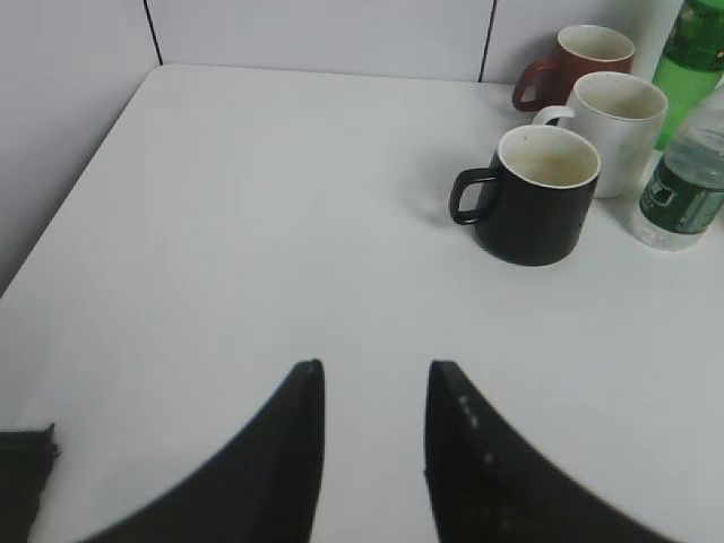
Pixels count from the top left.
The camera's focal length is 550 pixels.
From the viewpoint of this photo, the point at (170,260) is 18.3 inches away.
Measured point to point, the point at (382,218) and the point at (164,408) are 9.6 inches apart.
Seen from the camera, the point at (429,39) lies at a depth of 25.7 inches.
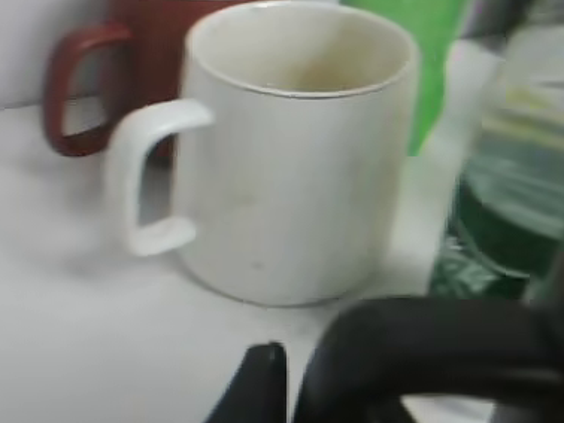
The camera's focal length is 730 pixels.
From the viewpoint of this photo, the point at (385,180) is 10.2 inches away.
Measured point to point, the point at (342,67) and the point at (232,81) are 2.6 inches apart.
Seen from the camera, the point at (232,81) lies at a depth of 9.3 inches.
